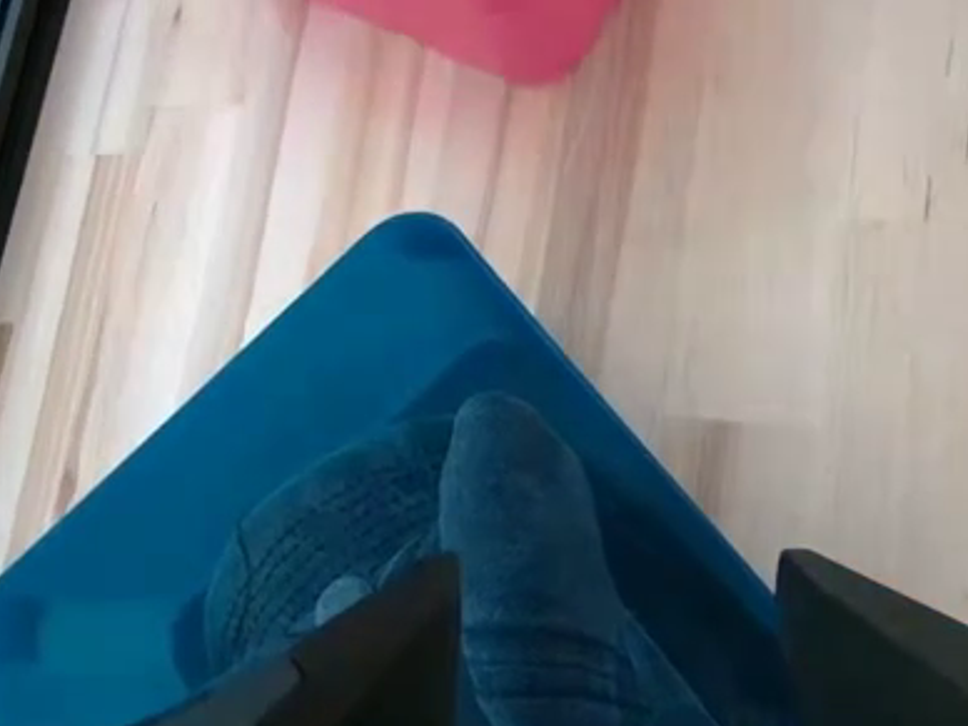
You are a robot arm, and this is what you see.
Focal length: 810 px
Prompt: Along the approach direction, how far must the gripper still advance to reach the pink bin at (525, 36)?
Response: Around 7.7 inches forward.

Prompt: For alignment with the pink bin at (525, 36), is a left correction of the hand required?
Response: Yes

